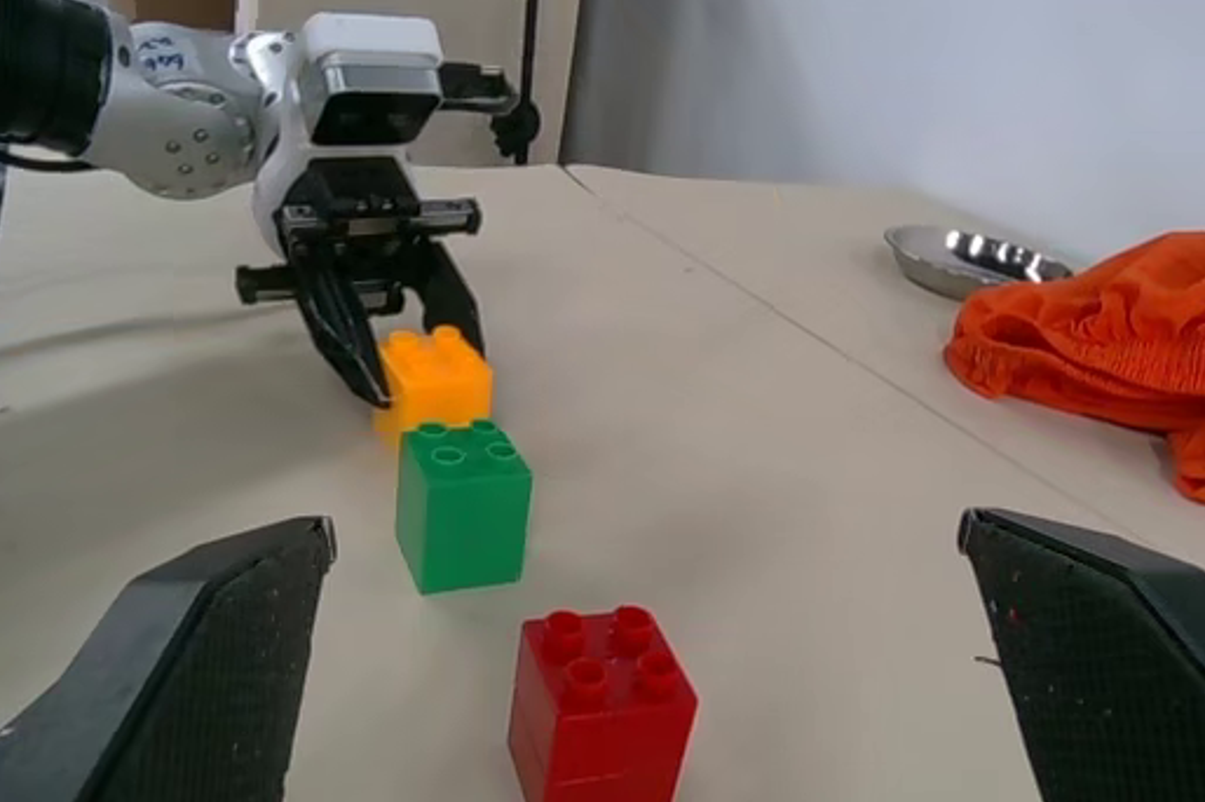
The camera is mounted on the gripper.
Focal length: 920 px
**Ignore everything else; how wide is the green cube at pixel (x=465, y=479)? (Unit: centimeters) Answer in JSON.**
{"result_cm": 4.1}

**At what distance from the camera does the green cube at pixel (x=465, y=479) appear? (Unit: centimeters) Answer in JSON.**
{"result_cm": 25.9}

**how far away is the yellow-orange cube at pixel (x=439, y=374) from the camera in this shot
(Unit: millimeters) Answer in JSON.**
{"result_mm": 317}

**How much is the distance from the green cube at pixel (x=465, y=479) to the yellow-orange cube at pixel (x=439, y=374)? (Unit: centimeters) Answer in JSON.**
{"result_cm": 7.0}

